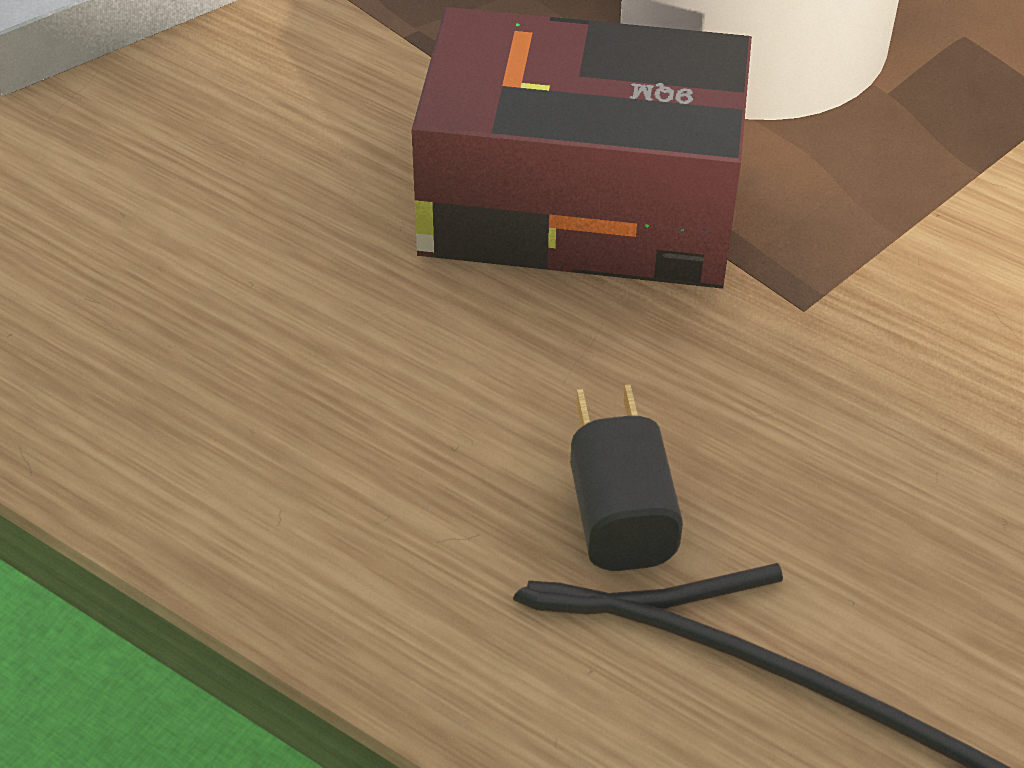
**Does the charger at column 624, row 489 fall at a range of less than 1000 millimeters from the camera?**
yep

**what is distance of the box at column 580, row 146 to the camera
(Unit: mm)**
479 millimeters, roughly.

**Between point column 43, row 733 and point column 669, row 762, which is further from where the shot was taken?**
Point column 43, row 733 is farther.

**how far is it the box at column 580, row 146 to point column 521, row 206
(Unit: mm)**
It's about 29 millimeters.

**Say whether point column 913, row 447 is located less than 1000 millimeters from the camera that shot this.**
yep

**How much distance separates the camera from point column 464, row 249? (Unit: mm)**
Estimated at 514 millimeters.

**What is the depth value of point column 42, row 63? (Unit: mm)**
Estimated at 566 millimeters.

